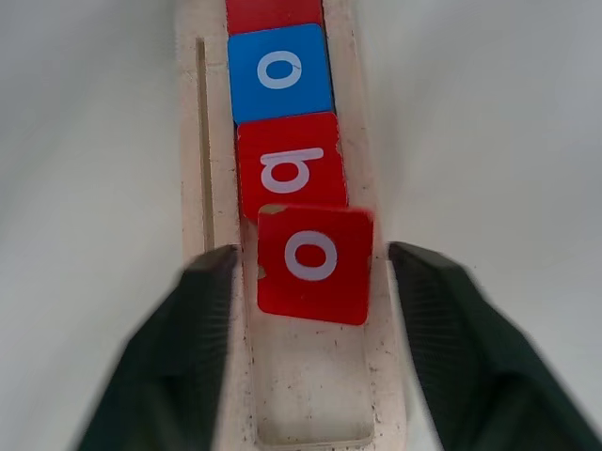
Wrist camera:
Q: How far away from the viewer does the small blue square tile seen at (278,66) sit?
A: The small blue square tile seen at (278,66) is at a depth of 0.110 m.
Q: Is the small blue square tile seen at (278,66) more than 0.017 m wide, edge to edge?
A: Yep.
